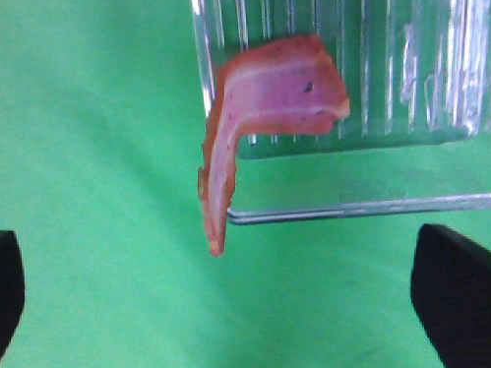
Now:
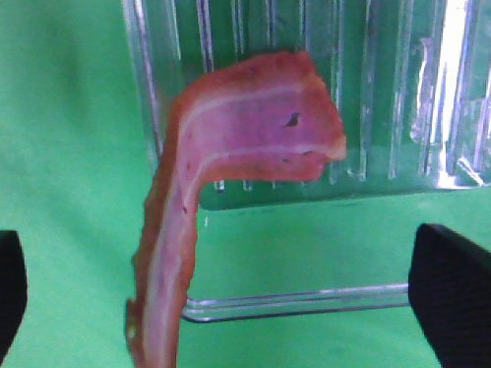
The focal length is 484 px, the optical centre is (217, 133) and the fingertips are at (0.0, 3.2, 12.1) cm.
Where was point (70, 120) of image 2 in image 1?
[141, 88]
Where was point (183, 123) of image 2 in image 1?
[227, 86]
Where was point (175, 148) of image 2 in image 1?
[221, 102]
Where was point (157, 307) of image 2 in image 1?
[213, 194]
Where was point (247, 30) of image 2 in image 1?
[273, 20]
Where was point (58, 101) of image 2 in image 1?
[132, 74]
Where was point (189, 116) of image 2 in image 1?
[231, 81]
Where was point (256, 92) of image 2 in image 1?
[280, 65]
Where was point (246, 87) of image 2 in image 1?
[273, 61]
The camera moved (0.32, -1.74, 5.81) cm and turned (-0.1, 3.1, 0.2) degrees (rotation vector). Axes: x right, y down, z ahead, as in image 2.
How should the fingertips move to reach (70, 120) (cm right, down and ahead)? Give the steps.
In image 1: (141, 88)
Lens distortion: small
Without the rotation = (141, 88) rotated by (0.1, -3.1, -0.2) degrees = (114, 87)
Disparity in x = 114 - 70 = 44 px
Pixels from centre = 114 - 217 = -103 px
Depth = (focal length * move right - pixels from centre * move ahead) / disparity = (484 * 0.32 - (-103) * 5.81) / 44 = (154.88 - (-598.43)) / 44 = 753.31 / 44 = 17.1 cm
Right of the camera = (x - centre x) * depth / focal length = (70 - 217) * 17.1 / 484 = -5.2 cm
Down from the camera = (y - centre y) * depth / focal length = (120 - 133) * 17.1 / 484 = -0.5 cm
Offset = (right, down, depth) - fingertips = (-5.2, -0.5, 17.1) - (0.0, 3.2, 12.1) = (-5.2, -3.7, 5.0) cm
Would closing now pinch that exact spot? no
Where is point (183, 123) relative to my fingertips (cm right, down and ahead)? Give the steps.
In image 1: (227, 86)
Lens distortion: small
Without the rotation = (227, 86) rotated by (0.1, -3.1, -0.2) degrees = (201, 85)
Disparity in y = 85 - 123 = -38 px
Pixels from centre = 85 - 133 = -48 px
Depth = (focal length * move down - pixels from centre * move ahead) / disparity = (484 * (-1.74) - (-48) * 5.81) / (-38) = (-842.16 - (-278.88)) / (-38) = -563.28 / (-38) = 14.8 cm
Right of the camera = (x - centre x) * depth / focal length = (183 - 217) * 14.8 / 484 = -1.0 cm
Down from the camera = (y - centre y) * depth / focal length = (123 - 133) * 14.8 / 484 = -0.3 cm
Offset = (right, down, depth) - fingertips = (-1.0, -0.3, 14.8) - (0.0, 3.2, 12.1) = (-1.0, -3.5, 2.7) cm
Would closing now pinch that exact spot? no
